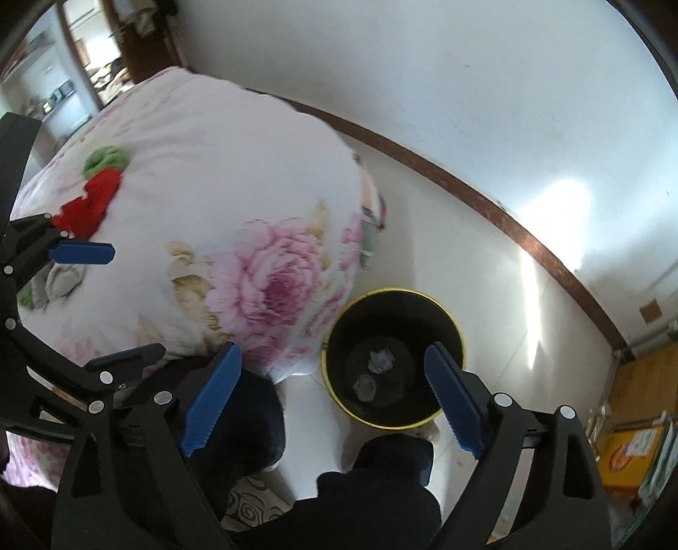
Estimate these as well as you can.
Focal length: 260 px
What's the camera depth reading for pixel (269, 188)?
23.3 cm

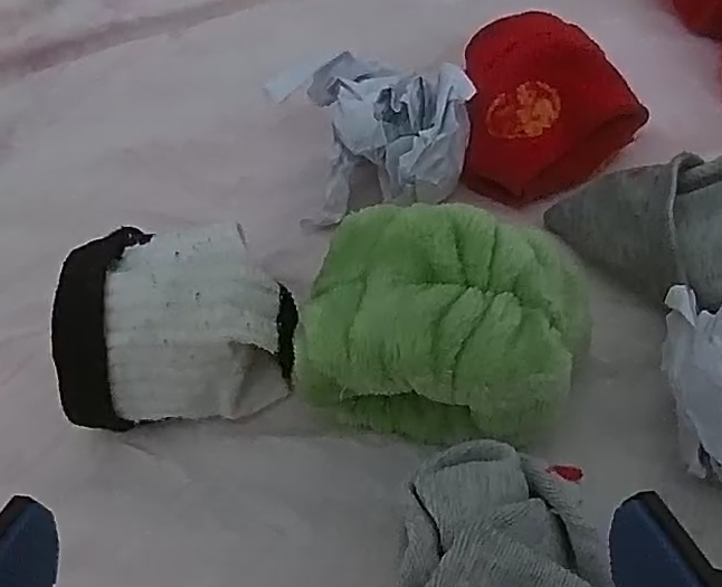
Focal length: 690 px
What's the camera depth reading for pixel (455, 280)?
20.5 cm

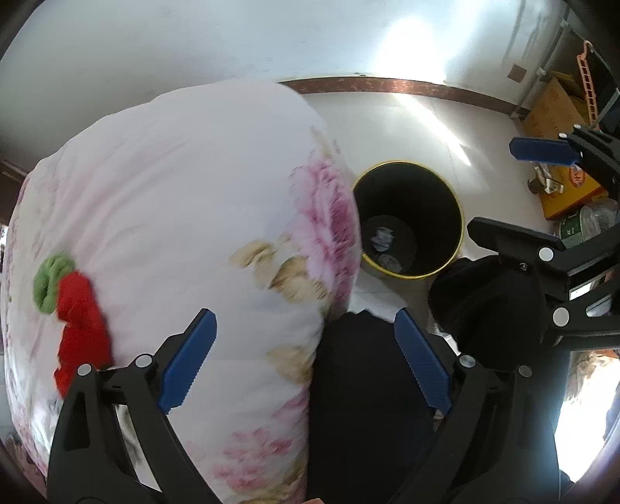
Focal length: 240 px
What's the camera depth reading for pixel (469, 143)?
76.6 cm

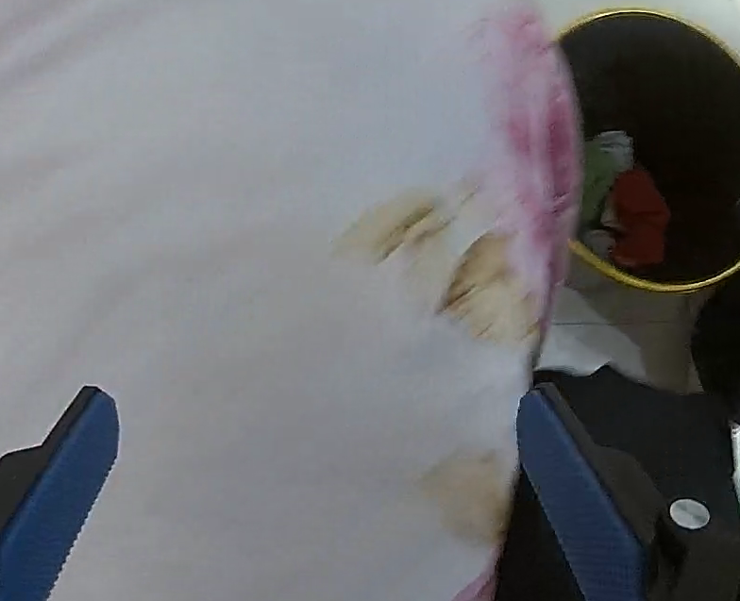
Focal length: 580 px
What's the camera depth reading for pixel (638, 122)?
60.8 cm

